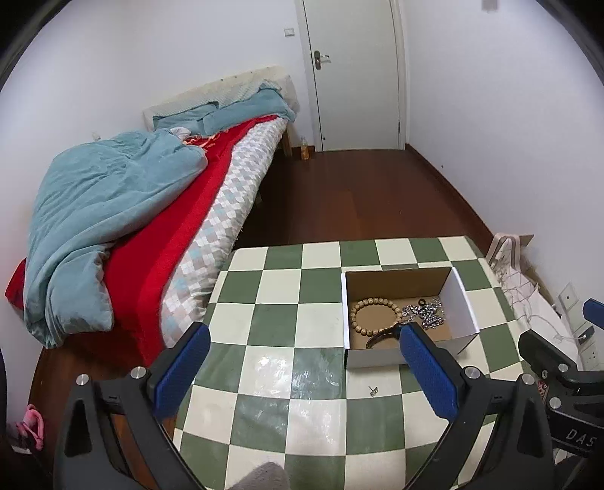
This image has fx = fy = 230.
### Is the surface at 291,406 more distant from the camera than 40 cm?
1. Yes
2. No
2

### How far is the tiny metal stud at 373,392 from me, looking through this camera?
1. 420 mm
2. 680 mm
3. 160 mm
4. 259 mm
4

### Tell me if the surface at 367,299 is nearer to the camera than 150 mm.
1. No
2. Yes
1

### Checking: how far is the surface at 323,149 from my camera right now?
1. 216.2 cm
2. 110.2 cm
1

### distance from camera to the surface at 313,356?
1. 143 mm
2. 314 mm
2

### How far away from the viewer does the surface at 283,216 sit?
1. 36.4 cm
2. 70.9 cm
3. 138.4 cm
3

